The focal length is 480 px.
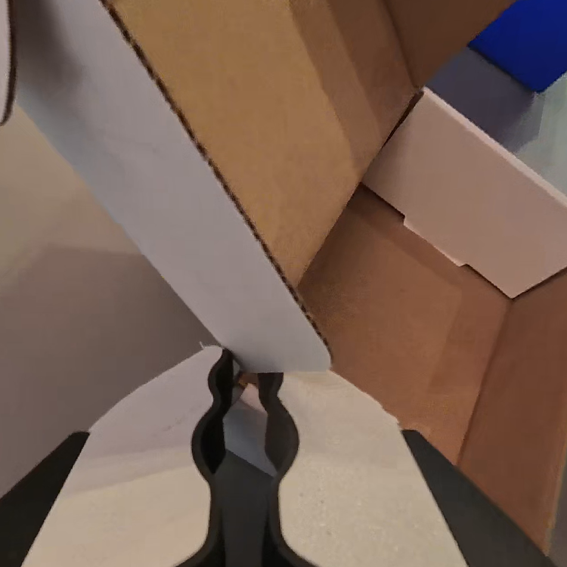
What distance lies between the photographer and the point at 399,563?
2.48 inches

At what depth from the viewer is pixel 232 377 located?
120 mm

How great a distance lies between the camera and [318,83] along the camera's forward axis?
16.5 cm

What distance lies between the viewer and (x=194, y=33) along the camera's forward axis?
0.413 ft

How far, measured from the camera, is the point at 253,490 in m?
0.16

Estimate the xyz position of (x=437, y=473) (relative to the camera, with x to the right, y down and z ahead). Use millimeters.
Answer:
(27, 34, 81)

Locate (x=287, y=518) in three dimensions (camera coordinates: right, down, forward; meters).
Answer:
(0.001, 0.037, 0.070)

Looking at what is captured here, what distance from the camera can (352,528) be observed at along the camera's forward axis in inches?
2.70

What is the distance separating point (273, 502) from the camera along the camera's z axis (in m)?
0.07

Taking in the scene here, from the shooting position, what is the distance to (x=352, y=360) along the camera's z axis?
0.21 meters

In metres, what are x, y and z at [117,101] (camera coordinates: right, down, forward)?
(-0.026, -0.026, 0.079)

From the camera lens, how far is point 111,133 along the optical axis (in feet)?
0.28
